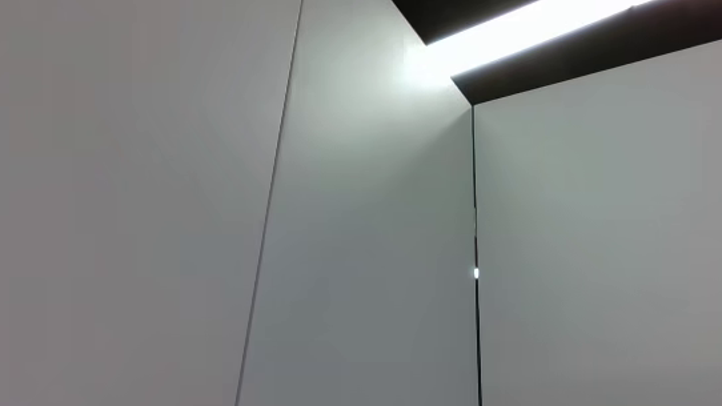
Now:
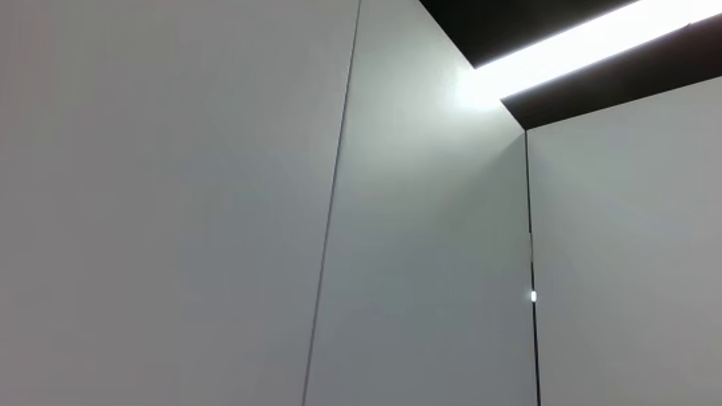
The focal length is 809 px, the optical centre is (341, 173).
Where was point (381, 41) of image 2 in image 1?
[329, 12]
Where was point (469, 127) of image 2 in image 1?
[417, 102]
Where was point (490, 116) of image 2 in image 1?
[439, 92]
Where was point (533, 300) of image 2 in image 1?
[476, 276]
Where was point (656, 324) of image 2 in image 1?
[595, 300]
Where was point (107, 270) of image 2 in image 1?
[33, 243]
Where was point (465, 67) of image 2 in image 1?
[415, 42]
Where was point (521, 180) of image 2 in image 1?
[467, 156]
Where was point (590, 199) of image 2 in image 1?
[534, 176]
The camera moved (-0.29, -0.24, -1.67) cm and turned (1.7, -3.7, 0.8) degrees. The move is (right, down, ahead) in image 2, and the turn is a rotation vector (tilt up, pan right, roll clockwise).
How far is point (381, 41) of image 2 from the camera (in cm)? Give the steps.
In image 1: (329, 12)
Lens distortion: small
Corrected for the turn = (329, 12) rotated by (-1.7, 3.7, -0.8) degrees = (379, 36)
Disparity in y = 36 - 41 = -5 px, too small to triangulate
Depth ≈ 87.3 cm
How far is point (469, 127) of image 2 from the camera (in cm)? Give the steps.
In image 1: (417, 102)
Lens distortion: small
Corrected for the turn = (417, 102) rotated by (-1.7, 3.7, -0.8) degrees = (469, 124)
Disparity in y = 124 - 127 = -3 px, too small to triangulate
Depth ≈ 102.4 cm
